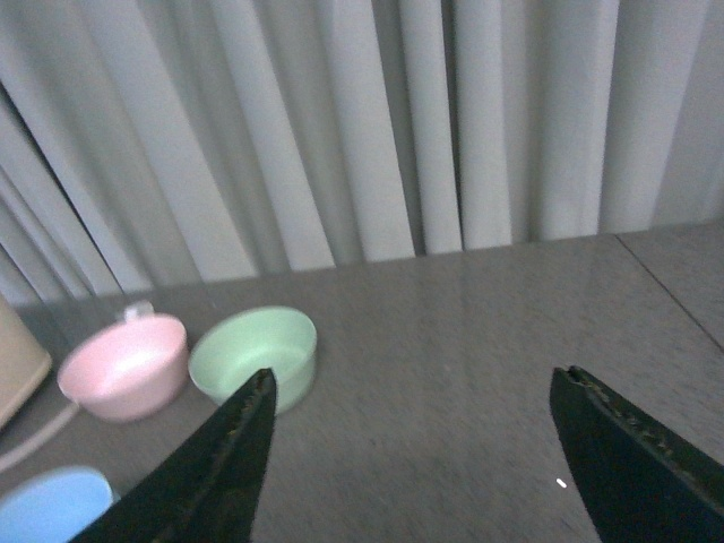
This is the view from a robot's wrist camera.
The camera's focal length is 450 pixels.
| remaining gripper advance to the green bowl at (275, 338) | 0.300 meters |
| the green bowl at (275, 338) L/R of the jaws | Left |
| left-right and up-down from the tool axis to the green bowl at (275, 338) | Left: 0.100 meters, then down: 0.223 meters |
